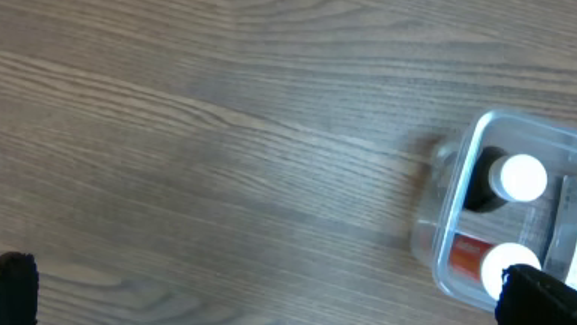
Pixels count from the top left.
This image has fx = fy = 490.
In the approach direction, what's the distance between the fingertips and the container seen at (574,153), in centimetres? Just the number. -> 24.8
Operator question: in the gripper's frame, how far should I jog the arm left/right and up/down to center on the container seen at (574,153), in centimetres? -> right by 23.6, down by 12.0
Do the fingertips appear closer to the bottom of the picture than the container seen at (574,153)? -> yes
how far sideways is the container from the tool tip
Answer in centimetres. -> right by 23.6
